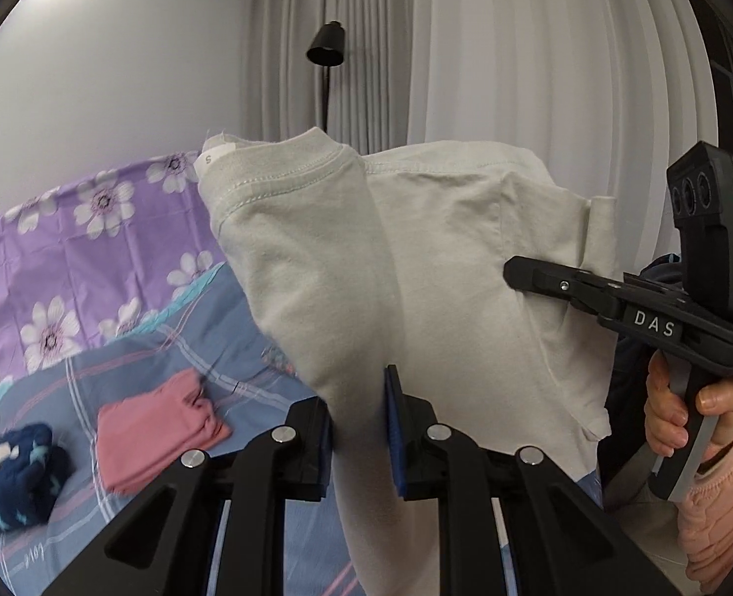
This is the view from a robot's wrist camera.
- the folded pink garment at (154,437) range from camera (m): 0.323
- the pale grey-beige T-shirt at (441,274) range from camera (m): 0.158
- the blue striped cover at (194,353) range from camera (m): 0.612
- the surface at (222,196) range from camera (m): 0.094
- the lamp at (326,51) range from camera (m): 0.730
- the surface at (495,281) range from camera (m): 0.160
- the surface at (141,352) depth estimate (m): 0.587
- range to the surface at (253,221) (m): 0.096
